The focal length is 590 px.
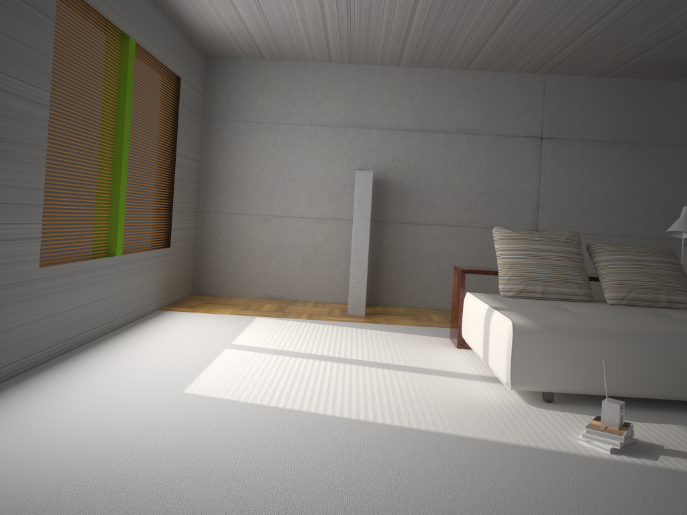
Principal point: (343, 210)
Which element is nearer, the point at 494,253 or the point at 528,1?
the point at 528,1

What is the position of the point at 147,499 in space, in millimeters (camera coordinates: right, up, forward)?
(-748, -1102, 2260)

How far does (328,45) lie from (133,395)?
478 centimetres

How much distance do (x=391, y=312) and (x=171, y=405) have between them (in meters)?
4.14

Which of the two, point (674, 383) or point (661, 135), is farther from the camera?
point (661, 135)

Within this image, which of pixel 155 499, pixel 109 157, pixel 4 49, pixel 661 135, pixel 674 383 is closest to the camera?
pixel 155 499

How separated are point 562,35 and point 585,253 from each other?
297 cm

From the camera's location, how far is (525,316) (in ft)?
13.2

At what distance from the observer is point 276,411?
11.0 ft

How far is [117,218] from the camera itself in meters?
5.20

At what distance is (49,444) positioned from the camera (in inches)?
107

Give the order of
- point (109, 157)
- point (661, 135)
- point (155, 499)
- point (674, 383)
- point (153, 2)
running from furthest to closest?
1. point (661, 135)
2. point (153, 2)
3. point (109, 157)
4. point (674, 383)
5. point (155, 499)

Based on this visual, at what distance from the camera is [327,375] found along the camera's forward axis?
165 inches

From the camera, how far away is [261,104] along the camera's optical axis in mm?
7813

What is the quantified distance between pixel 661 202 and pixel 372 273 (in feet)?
12.7

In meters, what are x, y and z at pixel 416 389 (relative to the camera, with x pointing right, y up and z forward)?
(0.49, -1.20, 3.96)

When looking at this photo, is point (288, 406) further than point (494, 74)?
No

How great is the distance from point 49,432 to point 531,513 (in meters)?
2.22

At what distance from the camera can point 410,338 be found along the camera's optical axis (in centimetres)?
568

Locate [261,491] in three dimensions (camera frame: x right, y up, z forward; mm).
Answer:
(-329, -1128, 2373)

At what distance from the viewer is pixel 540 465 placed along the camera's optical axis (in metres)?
2.81

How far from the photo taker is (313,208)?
7779mm

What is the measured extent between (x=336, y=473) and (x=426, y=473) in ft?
1.33
